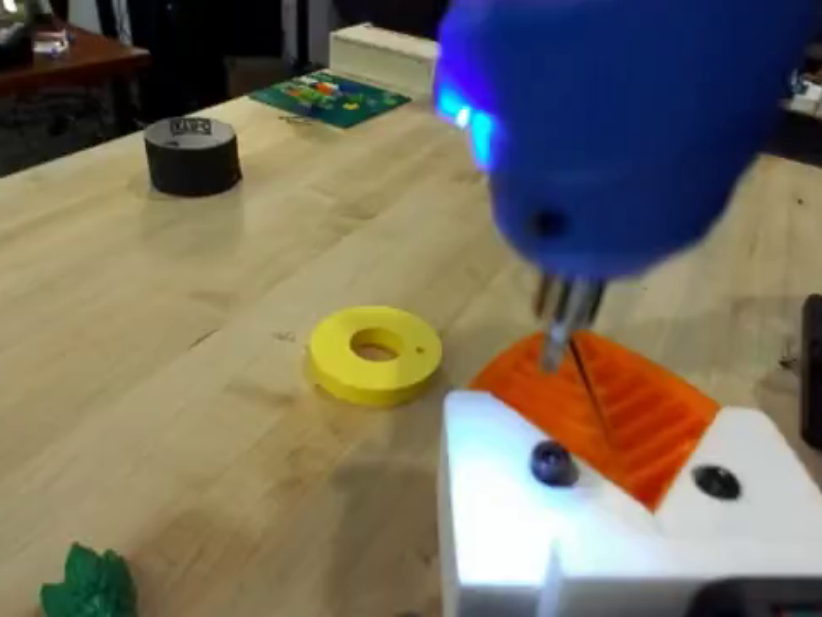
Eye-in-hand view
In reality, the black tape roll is 3 inches wide.
